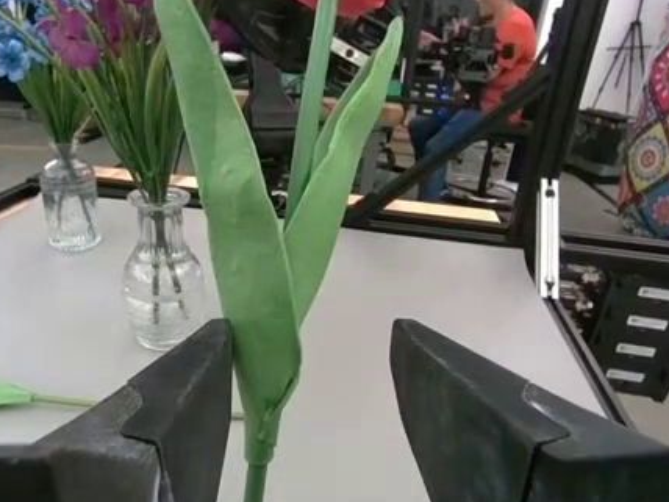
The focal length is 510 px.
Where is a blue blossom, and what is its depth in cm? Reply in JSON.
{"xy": [8, 61], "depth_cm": 50.3}
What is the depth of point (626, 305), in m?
0.66
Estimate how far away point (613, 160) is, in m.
3.94
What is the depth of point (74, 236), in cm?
63.0
